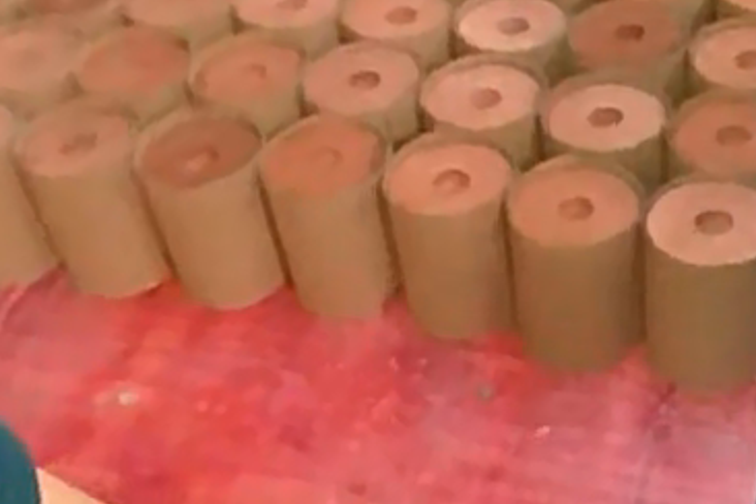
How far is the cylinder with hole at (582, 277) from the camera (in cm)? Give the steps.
Edges: (574, 159), (570, 370)
True size ≈ 13.8 cm
Apparent size = √((574 − 570)² + (370 − 159)²) = 211 px
Focal length ≈ 1340 px
Distance from the camera = focal length × true size / apparent size = 1340 × 13.8 / 211 = 87.6 cm
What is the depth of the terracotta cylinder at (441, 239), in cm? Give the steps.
Edges: (448, 137), (449, 341)
True size ≈ 13.6 cm
Apparent size = √((449 − 448)² + (341 − 137)²) = 204 px
Distance from the camera = focal length × true size / apparent size = 1340 × 13.6 / 204 = 89.3 cm
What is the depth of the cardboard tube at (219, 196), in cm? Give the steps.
Edges: (190, 106), (229, 311)
True size ≈ 14.2 cm
Apparent size = √((229 − 190)² + (311 − 106)²) = 209 px
Distance from the camera = focal length × true size / apparent size = 1340 × 14.2 / 209 = 91.0 cm
